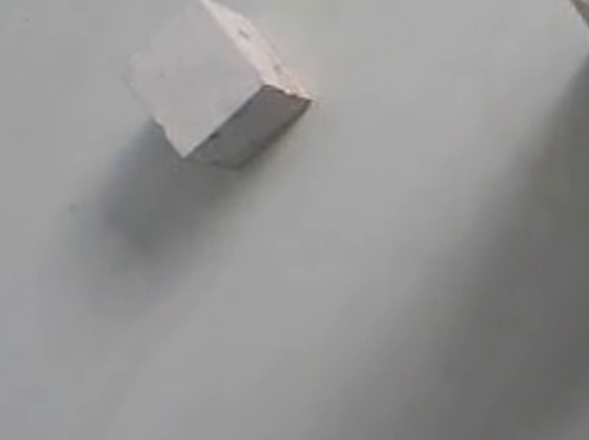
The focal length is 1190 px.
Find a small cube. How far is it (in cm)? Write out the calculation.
Position in the image: (210, 81)
Edges: (165, 27), (265, 149)
Size in pixels = sqrt((265 - 165)**2 + (149 - 27)**2) = 158 px
True size ~ 5.5 cm
Distance = focal length * true size / size in pixels = 1190 * 5.5 / 158 = 41.4 cm
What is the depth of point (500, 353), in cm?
40.7
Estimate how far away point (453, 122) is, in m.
0.413
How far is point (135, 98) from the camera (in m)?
0.446
